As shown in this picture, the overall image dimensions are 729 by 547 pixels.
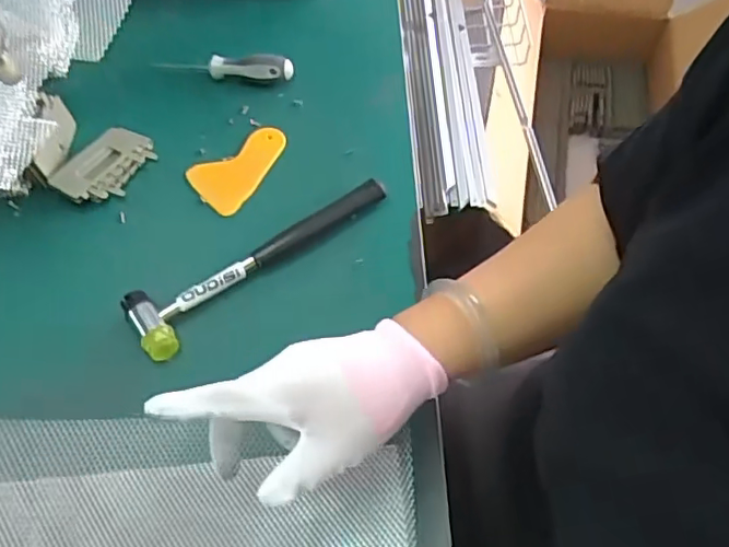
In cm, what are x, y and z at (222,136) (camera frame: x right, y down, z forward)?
(-14.2, -13.7, 64.2)

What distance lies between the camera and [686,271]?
288 mm

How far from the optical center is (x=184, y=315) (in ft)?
1.730

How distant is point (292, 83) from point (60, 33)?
0.767 feet

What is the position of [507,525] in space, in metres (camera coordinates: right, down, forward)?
(0.126, 0.222, 0.568)

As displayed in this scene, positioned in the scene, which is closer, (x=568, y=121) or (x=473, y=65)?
(x=473, y=65)

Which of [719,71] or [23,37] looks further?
[23,37]

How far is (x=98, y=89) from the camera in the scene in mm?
657

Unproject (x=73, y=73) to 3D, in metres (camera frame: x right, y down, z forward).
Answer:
(-0.302, -0.207, 0.668)

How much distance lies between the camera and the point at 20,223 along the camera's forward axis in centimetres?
59.6

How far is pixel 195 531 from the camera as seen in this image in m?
0.410

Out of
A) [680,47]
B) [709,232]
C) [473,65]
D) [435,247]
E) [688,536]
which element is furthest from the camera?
[680,47]

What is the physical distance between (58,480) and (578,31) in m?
1.246

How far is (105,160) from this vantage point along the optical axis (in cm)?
61.0

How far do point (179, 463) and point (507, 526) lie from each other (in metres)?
0.305

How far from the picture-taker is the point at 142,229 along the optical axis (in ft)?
1.942

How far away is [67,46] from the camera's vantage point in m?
0.655

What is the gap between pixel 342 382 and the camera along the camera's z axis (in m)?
0.380

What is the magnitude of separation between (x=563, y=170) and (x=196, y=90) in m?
0.862

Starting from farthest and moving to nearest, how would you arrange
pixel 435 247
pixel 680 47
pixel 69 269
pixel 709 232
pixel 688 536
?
pixel 680 47
pixel 435 247
pixel 69 269
pixel 709 232
pixel 688 536

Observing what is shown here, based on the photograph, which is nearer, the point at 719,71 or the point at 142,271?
the point at 719,71

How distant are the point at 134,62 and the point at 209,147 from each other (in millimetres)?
152
